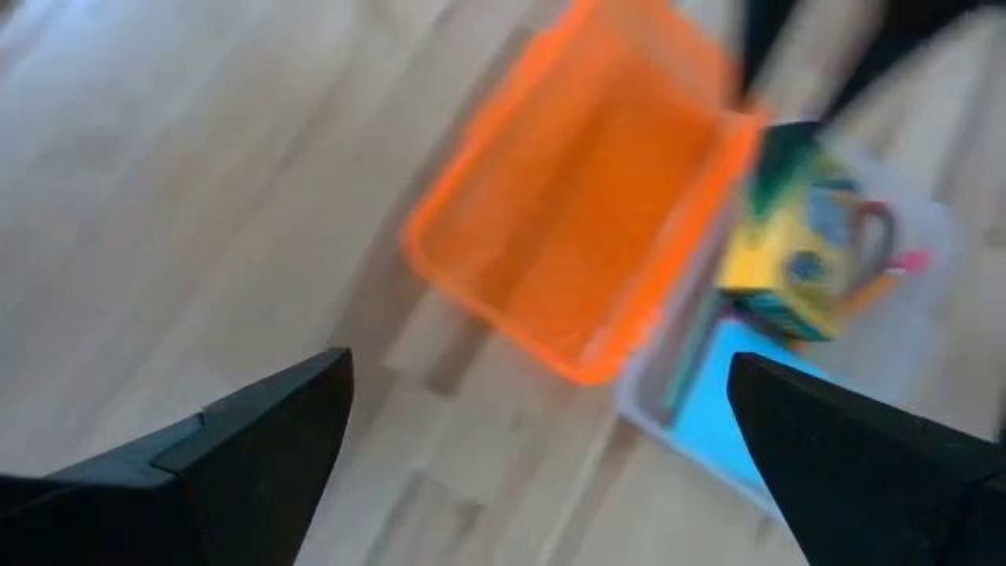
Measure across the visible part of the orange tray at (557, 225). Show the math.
Physical size ≈ 15.9 cm
Edges: (488, 100), (697, 247)
Size in pixels = √((697 − 488)² + (247 − 100)²) = 256 px
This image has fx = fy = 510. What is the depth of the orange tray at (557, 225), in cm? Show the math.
Distance = focal length × physical size / size in pixels = 510 × 15.9 / 256 = 31.7 cm
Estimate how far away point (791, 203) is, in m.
0.276
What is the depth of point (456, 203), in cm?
30.1
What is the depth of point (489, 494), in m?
0.276
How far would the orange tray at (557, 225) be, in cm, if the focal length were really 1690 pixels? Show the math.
Distance = focal length × physical size / size in pixels = 1690 × 15.9 / 256 = 105.0 cm
